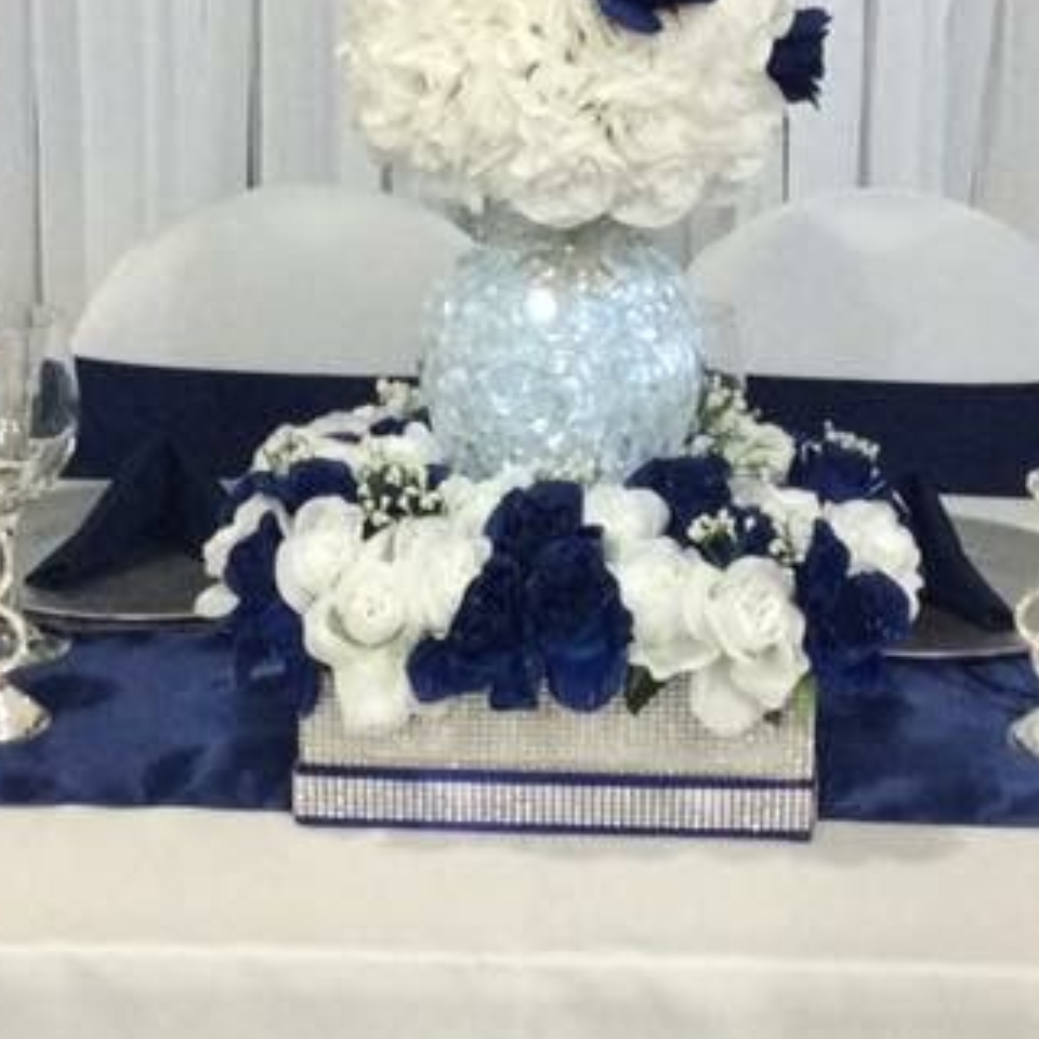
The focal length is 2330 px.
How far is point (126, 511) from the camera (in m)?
1.521
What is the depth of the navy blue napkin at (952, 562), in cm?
143.5
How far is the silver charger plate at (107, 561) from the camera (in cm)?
146.4
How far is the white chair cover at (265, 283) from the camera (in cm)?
212.9
